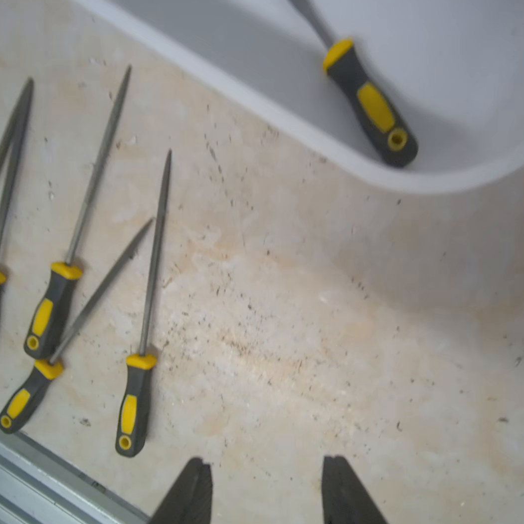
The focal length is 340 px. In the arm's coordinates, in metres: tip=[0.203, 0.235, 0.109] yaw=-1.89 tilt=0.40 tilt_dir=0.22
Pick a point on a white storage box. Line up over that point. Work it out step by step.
White storage box: pixel (495, 32)
Spot straight below the gripper: (308, 339)
Offset right in the image ≈ 0.081 m
Offset up in the image ≈ 0.138 m
Image right, in the arm's axes = (cos(yaw), sin(yaw)) = (cos(-1.89), sin(-1.89)) = (-0.314, -0.949)
Image up, in the arm's axes = (-sin(yaw), cos(yaw)) = (0.949, -0.314)
Move = offset right × image right + offset up × image up = 0.081 × (-0.314, -0.949) + 0.138 × (0.949, -0.314) = (0.106, -0.120) m
Goal = tip + move = (0.203, 0.235) + (0.106, -0.120) = (0.309, 0.115) m
Length of the move = √(0.106² + (-0.120)²) = 0.160 m
Lined up before the move (within 0.02 m)? 0.160 ≥ 0.02, so no
